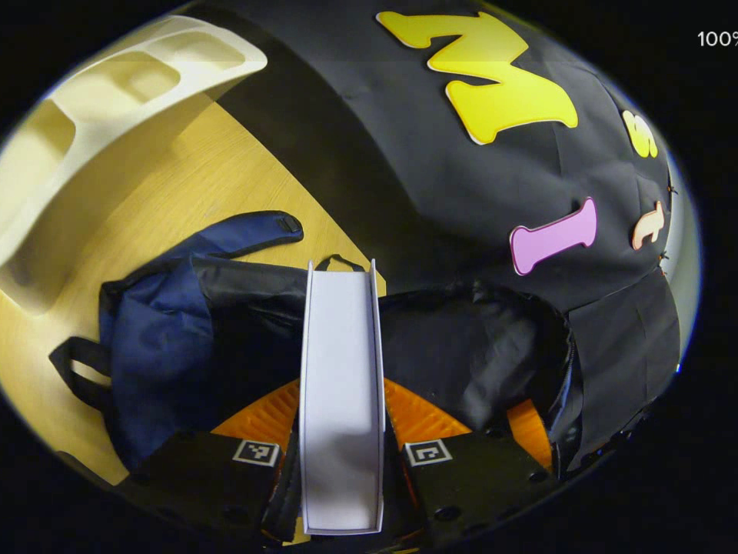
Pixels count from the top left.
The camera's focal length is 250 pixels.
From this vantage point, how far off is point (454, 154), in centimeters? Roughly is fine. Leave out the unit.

37

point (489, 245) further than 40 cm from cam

Yes.

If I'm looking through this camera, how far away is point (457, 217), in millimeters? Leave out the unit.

470

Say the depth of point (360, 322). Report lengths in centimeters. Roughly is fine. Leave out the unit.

12

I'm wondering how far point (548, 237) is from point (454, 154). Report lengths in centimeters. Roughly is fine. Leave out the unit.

31

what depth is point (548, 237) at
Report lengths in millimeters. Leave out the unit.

450

